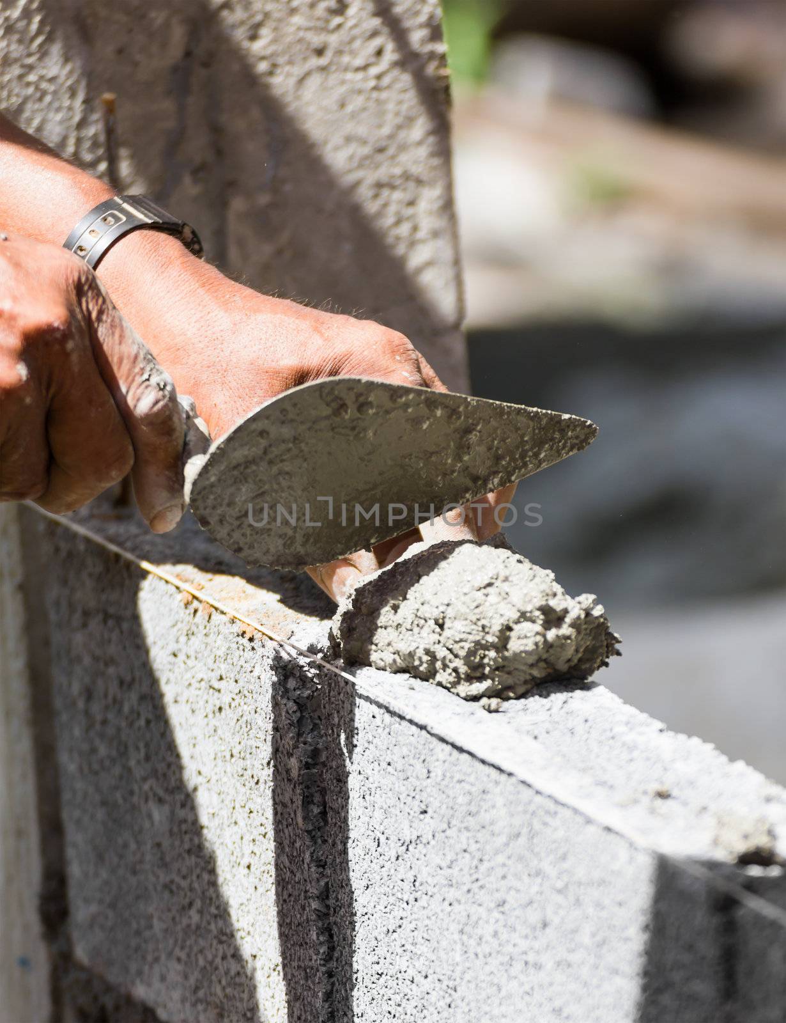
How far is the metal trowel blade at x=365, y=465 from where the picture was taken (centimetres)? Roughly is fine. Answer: Around 77 centimetres.
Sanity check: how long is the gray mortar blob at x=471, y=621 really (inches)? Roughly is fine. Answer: Around 5 inches.
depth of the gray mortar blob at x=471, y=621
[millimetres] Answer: Around 758 millimetres.
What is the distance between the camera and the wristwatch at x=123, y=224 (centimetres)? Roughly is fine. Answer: Around 90 centimetres.
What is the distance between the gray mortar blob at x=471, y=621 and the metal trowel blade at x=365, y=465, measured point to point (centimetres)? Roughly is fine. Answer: Around 8 centimetres.
